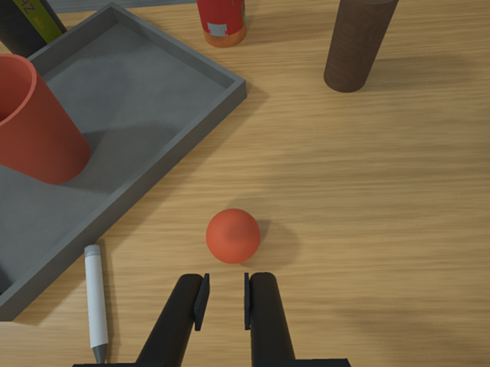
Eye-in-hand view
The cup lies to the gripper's left.
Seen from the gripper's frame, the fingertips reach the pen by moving ten centimetres to the left, five centimetres down and six centimetres forward.
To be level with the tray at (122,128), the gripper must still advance sixteen centimetres.
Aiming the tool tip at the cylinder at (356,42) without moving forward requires ten centimetres to the right and fifteen centimetres up.
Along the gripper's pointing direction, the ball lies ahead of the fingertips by five centimetres.
